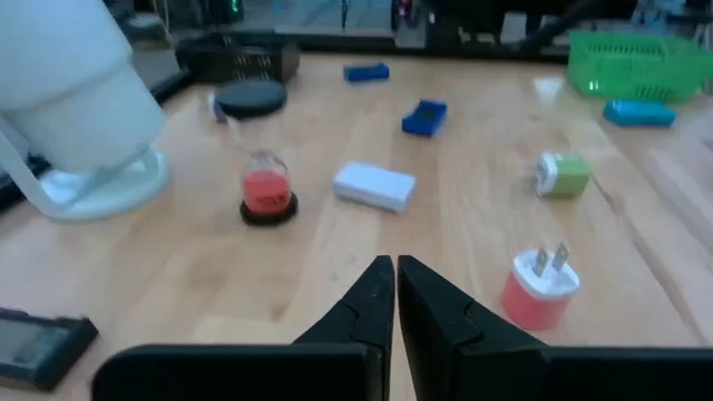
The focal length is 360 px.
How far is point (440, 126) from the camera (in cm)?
40.5
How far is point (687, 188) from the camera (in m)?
0.313
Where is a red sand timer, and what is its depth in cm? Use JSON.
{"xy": [269, 207], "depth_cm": 26.9}
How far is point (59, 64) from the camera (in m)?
0.223
